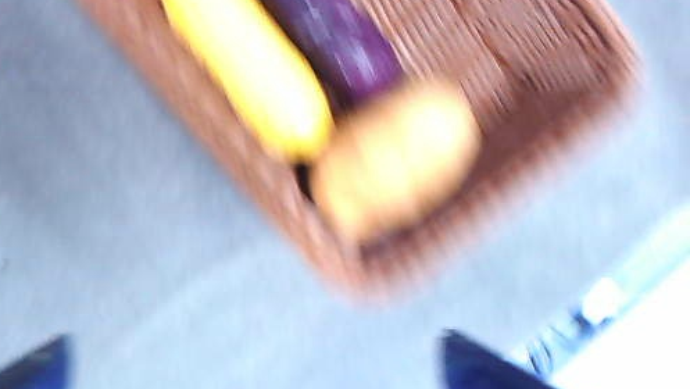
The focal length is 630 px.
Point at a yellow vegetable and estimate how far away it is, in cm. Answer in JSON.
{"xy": [271, 86], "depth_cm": 33.5}
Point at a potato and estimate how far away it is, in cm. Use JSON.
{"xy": [422, 127], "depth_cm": 31.6}
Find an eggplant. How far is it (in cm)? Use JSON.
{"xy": [339, 40], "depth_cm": 33.8}
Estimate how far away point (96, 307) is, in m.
0.40
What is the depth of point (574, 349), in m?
0.46
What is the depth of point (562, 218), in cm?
47.1
